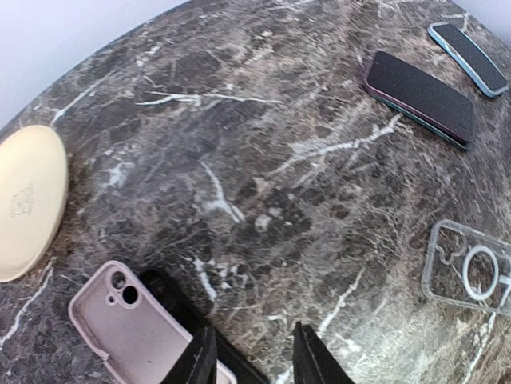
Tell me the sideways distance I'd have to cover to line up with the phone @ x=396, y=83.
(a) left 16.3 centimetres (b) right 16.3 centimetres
b
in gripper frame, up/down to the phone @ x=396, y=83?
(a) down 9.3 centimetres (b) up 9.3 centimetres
b
